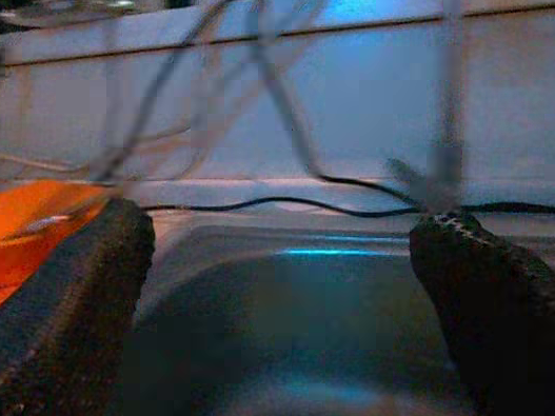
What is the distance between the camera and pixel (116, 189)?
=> Around 42.9 cm.
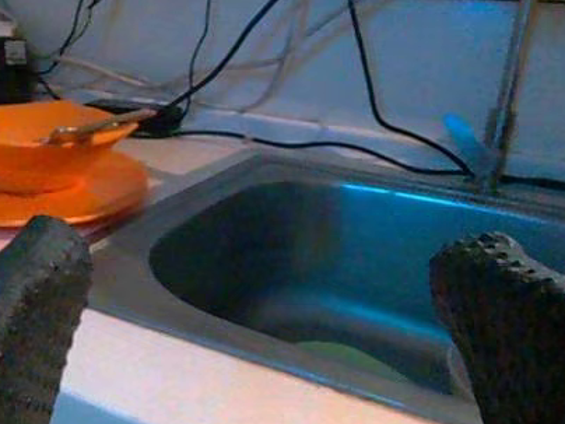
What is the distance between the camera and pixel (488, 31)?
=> Around 61.1 cm.
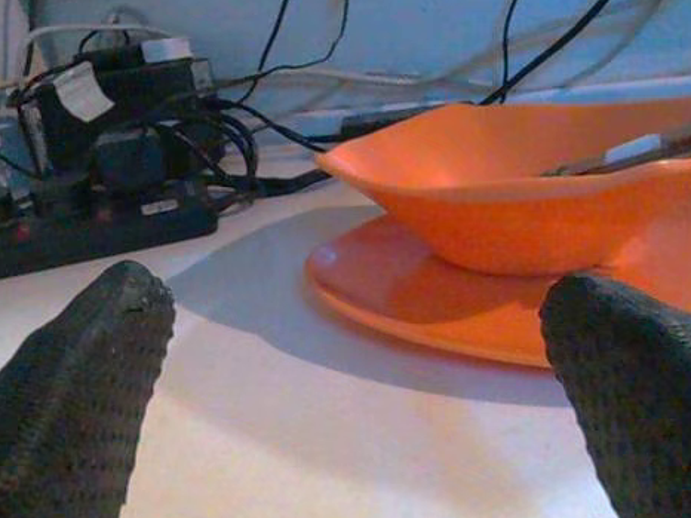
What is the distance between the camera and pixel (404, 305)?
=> Around 26.2 cm.
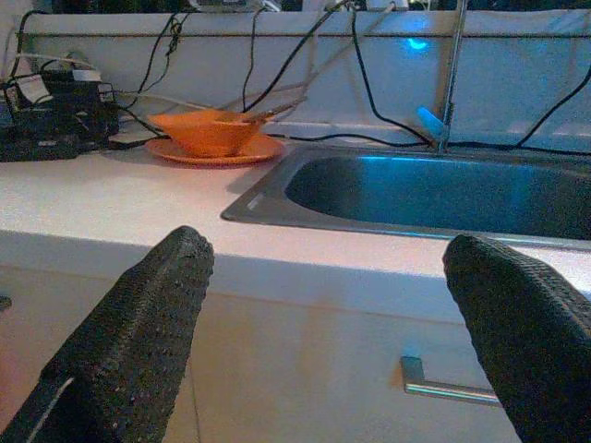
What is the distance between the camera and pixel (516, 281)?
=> Around 7.2 cm.
